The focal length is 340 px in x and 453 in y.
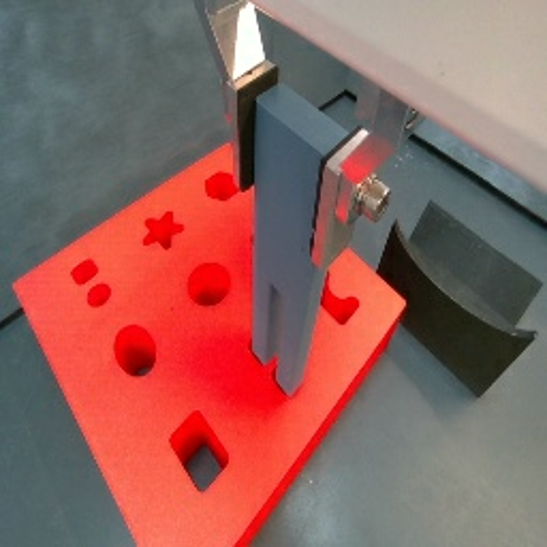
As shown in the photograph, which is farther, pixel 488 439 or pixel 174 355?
pixel 488 439

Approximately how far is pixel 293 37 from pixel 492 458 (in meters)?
0.440

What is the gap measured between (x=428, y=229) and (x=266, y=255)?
0.260 meters

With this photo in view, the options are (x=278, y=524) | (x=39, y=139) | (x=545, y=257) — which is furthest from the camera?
(x=545, y=257)

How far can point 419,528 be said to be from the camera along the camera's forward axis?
0.241 meters

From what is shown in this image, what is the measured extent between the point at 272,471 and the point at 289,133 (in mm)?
155

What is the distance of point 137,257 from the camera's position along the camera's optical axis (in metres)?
0.287

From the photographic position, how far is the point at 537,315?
1.119 ft

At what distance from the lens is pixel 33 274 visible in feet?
0.895

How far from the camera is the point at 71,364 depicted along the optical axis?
0.236m

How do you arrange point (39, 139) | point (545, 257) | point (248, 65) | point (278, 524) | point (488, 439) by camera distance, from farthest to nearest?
point (545, 257), point (39, 139), point (488, 439), point (278, 524), point (248, 65)

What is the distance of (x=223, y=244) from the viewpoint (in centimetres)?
29.9

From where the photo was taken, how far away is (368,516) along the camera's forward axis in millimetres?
244

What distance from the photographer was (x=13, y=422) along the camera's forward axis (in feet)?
0.866

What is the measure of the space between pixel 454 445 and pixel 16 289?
14.48 inches

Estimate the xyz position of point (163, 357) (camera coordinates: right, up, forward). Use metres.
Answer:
(-0.075, -0.045, 0.242)

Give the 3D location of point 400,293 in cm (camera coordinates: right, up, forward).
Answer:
(12.5, -1.3, 31.2)

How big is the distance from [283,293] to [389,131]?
0.099 meters

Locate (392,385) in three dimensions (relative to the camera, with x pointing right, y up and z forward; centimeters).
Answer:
(11.1, -7.3, 29.5)

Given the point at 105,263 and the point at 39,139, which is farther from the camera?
the point at 39,139

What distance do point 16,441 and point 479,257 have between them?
43.5 centimetres

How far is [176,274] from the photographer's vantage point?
28.0cm

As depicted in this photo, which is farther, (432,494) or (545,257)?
(545,257)
